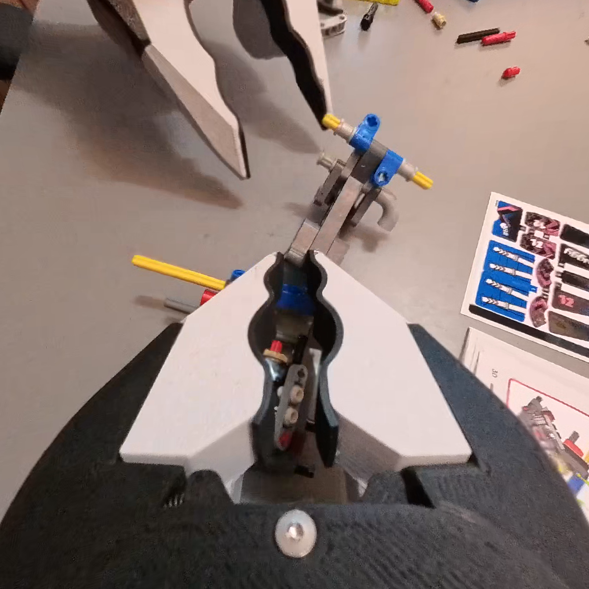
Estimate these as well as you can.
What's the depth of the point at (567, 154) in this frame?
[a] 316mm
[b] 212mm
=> [b] 212mm
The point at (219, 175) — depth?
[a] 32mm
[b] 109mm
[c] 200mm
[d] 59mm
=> [c] 200mm
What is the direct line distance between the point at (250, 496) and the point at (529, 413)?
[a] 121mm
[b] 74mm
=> [a] 121mm
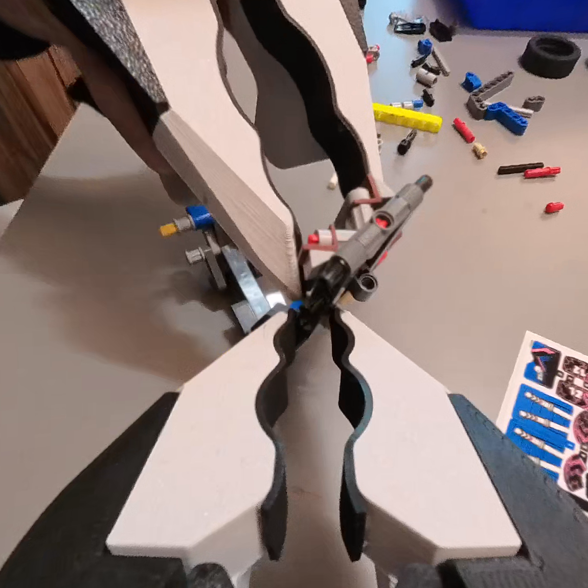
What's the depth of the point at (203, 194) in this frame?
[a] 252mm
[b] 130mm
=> [b] 130mm
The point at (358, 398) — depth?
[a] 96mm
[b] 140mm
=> [a] 96mm
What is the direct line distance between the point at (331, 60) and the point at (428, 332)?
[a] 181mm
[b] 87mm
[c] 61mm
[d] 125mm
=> [d] 125mm
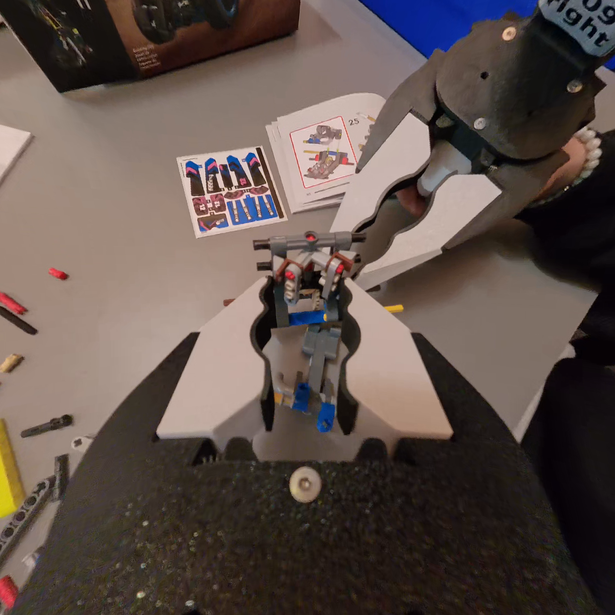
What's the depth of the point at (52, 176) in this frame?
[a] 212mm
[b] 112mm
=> [a] 212mm
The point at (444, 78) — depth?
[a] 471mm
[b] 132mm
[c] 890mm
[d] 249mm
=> [b] 132mm
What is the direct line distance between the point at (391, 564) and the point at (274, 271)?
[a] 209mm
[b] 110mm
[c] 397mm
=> [b] 110mm
